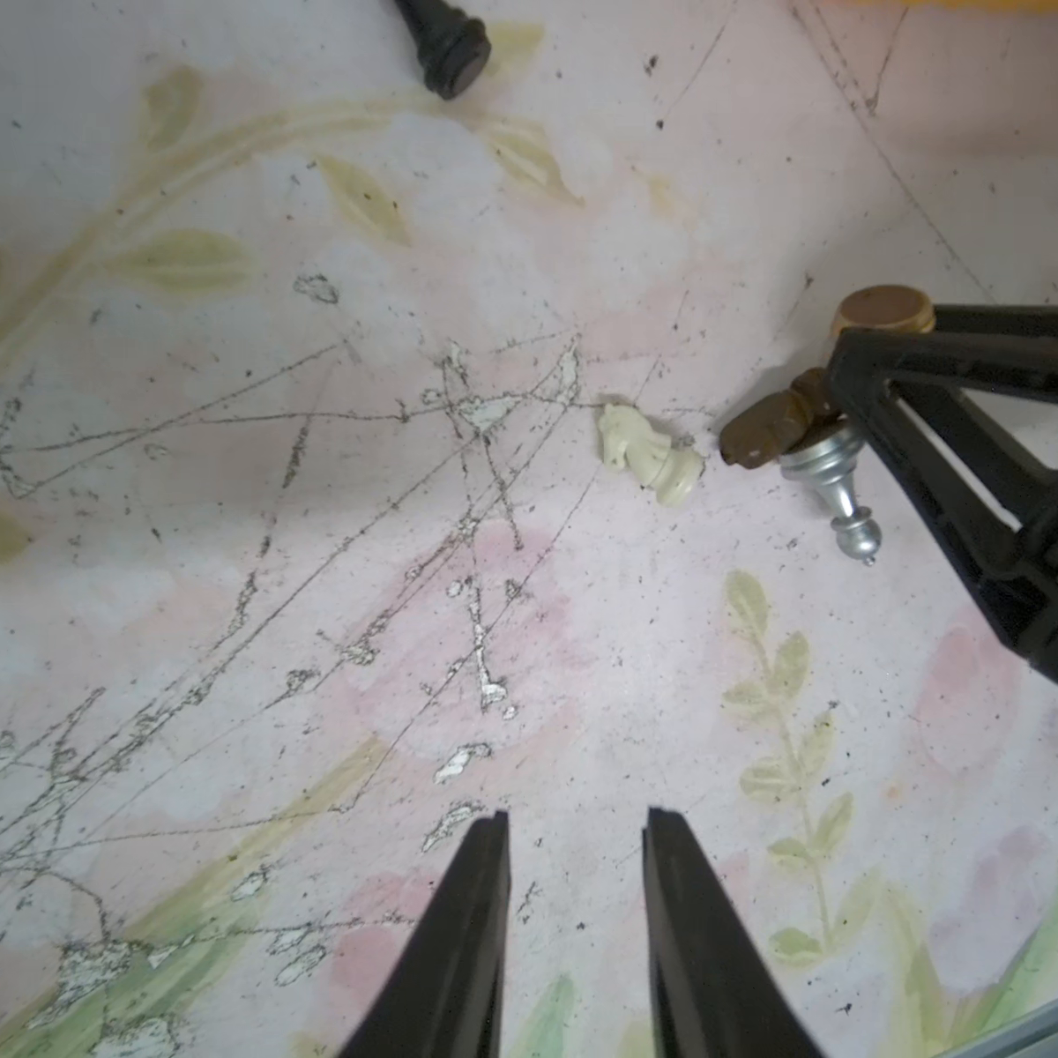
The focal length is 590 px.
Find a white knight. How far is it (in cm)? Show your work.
Location: (646, 448)
Edges: (596, 419), (693, 485)
Apparent size = √((693 - 596)² + (485 - 419)²) = 117 px
Real size ≈ 3.3 cm
Distance from the camera = focal length × real size / apparent size = 590 × 3.3 / 117 = 16.6 cm
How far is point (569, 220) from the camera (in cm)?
16.1
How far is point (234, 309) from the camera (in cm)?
14.3
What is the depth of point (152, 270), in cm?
13.8
